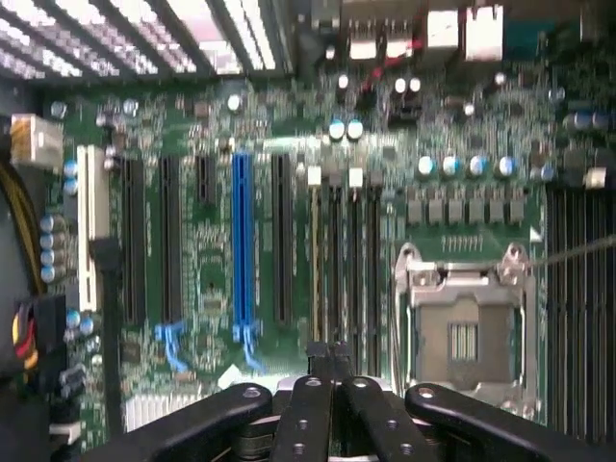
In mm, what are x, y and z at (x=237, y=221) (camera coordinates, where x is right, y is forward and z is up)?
(-36, 199, 7)

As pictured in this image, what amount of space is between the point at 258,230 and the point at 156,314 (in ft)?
0.244

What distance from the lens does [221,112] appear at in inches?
8.18

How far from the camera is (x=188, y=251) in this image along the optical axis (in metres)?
0.209

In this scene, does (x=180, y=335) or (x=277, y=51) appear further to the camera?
(x=180, y=335)

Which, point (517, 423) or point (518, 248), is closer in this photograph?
point (517, 423)

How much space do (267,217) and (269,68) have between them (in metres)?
0.077

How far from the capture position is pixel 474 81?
0.197 m

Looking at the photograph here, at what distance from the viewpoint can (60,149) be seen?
8.21 inches

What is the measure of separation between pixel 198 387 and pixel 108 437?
0.058 m

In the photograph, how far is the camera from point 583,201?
19.3cm

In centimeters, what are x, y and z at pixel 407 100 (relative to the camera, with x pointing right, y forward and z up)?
(5.2, 19.5, 7.0)

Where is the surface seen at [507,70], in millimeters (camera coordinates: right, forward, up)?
(107, 200, 88)

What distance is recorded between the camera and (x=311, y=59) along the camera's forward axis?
20.3cm

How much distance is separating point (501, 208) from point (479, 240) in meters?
0.020

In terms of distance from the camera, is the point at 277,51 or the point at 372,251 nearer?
the point at 277,51

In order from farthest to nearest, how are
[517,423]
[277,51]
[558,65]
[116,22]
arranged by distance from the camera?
1. [558,65]
2. [277,51]
3. [116,22]
4. [517,423]

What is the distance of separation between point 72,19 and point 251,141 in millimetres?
92

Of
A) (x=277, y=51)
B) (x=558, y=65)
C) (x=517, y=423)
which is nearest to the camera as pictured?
(x=517, y=423)

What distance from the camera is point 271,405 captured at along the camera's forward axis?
0.099 metres

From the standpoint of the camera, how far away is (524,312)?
0.647 feet

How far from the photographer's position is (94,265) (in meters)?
0.191

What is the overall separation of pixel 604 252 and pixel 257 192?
18.6 centimetres
